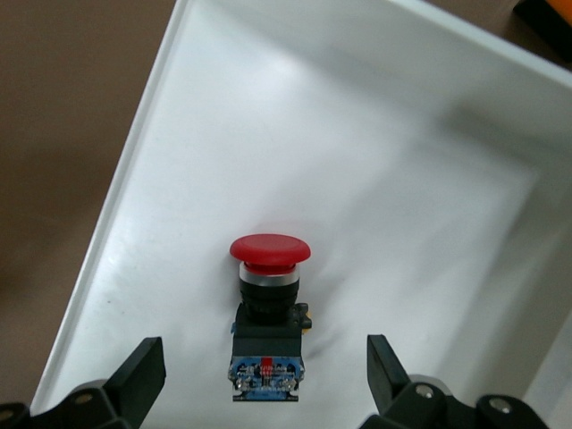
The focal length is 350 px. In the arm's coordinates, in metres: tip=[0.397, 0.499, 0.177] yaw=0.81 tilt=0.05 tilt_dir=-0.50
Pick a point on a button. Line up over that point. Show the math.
Button: at (267, 314)
Spot straight below the gripper: (265, 335)
Error right in the image ≈ 0.001 m
Error up in the image ≈ 0.012 m
Image right, in the arm's axes = (cos(yaw), sin(yaw)) = (cos(0.81), sin(0.81)) = (0.689, 0.724)
Image up, in the arm's axes = (-sin(yaw), cos(yaw)) = (-0.724, 0.689)
Move = error right * image right + error up * image up = 0.001 * (0.689, 0.724) + 0.012 * (-0.724, 0.689) = (-0.008, 0.009) m
New position = tip + move = (0.397, 0.499) + (-0.008, 0.009) = (0.389, 0.508) m
Distance to move = sqrt((-0.008)^2 + 0.009^2) = 0.012 m
Lined up before the move (within 0.02 m)? 0.012 < 0.02, so yes
